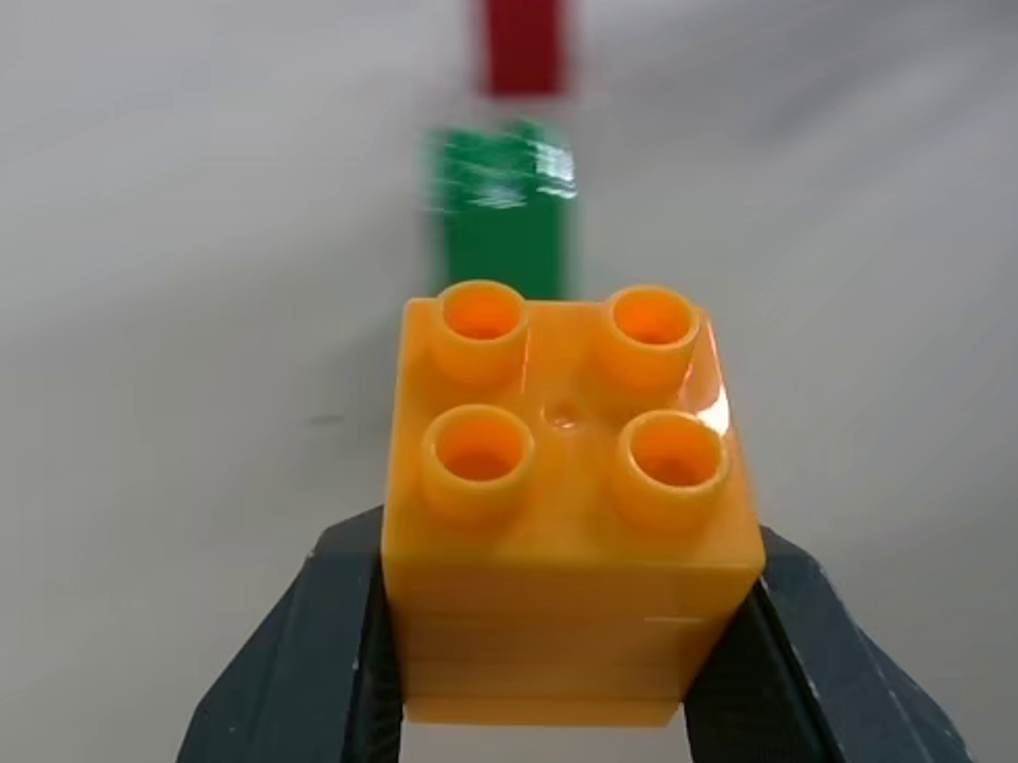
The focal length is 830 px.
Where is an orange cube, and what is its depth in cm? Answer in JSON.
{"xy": [572, 555], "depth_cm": 7.1}
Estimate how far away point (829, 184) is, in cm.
23.2
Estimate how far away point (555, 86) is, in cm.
27.7
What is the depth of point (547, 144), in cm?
19.5
